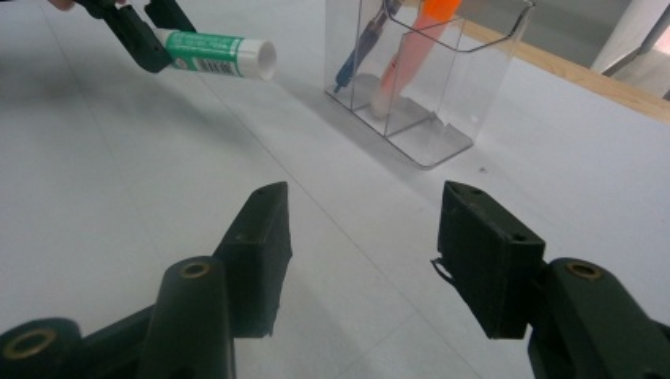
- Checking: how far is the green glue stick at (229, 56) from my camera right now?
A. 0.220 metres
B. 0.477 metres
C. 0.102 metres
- A.
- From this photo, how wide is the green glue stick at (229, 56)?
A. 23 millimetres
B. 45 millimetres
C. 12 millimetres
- A.
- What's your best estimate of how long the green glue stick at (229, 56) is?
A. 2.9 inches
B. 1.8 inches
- A.
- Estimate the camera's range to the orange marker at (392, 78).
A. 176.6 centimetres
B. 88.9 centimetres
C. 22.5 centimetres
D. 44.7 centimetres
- C.
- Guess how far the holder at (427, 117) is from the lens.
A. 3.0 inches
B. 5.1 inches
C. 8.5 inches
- C.
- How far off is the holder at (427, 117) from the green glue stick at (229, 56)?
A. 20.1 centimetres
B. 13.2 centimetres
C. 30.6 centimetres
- B.
